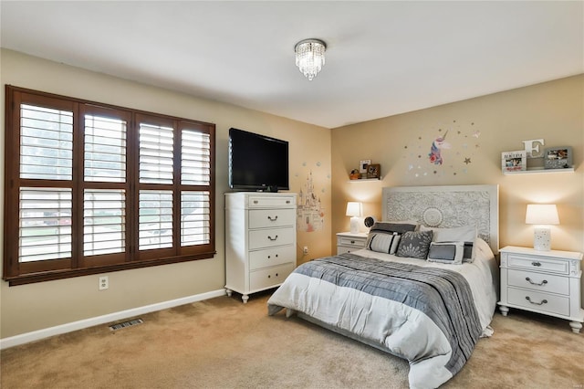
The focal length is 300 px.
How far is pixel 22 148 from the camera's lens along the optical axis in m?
2.49

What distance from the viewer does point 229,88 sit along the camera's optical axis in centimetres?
338

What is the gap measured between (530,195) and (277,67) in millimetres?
2999

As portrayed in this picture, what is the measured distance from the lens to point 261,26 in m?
2.18

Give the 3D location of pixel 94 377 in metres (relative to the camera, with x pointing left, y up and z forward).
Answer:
(1.33, -1.23, 2.04)

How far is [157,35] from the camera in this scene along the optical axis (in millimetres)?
2277

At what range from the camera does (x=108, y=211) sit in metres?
2.93

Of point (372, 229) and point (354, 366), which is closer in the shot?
point (354, 366)

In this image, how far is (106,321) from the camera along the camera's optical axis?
2.92 m

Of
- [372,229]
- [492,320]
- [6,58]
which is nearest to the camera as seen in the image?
[6,58]

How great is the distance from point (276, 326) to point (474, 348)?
1.65 m

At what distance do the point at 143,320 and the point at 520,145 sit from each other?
14.4ft

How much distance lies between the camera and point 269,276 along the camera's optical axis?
371cm

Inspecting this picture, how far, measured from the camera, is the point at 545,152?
3176 millimetres

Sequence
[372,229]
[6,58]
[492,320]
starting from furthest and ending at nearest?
[372,229] > [492,320] > [6,58]

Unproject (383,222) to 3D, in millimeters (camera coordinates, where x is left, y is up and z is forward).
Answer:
(-1211, -368, 4012)

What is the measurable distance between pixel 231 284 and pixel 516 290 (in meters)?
3.06

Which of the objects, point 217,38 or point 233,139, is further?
point 233,139

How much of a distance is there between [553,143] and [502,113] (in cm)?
60

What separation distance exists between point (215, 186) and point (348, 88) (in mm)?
1942

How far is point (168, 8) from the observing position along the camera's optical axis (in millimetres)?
1969

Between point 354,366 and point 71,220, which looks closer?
point 354,366

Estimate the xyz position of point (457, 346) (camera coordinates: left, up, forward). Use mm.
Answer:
(-1162, -1066, 2131)
